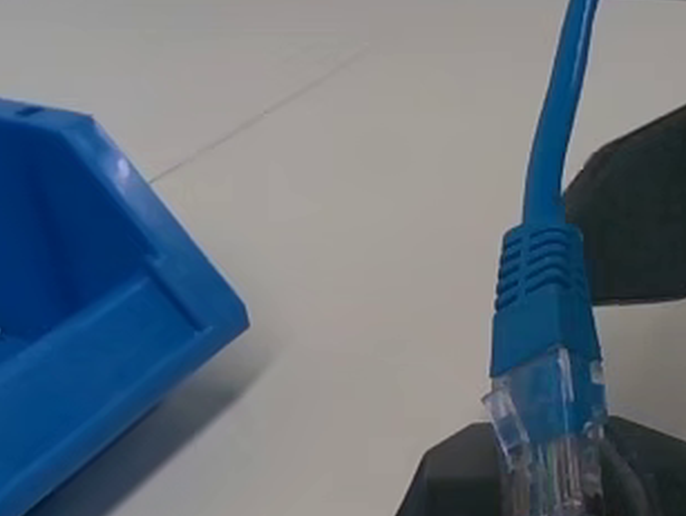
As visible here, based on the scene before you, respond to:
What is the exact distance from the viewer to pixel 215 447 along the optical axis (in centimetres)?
23.6

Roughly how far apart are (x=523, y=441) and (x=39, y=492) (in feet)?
0.44

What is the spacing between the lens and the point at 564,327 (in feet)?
0.31

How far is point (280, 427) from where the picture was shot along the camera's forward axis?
0.786 ft

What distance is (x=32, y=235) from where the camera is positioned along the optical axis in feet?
0.83

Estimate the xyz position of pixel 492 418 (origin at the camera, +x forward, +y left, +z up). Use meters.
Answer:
(0.093, -0.016, -0.017)

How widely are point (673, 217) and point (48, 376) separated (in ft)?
0.45

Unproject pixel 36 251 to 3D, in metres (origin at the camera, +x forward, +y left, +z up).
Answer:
(0.255, 0.082, 0.001)

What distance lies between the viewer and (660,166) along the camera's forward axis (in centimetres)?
14.7

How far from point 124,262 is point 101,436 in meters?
0.05

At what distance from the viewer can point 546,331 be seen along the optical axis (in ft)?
0.31

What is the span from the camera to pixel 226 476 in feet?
0.74

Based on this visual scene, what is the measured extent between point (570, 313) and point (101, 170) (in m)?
0.15

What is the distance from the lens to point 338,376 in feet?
0.84

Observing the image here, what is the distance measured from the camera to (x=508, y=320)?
0.10 metres

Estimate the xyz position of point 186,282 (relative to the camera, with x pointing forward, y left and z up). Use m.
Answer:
(0.226, 0.038, -0.007)
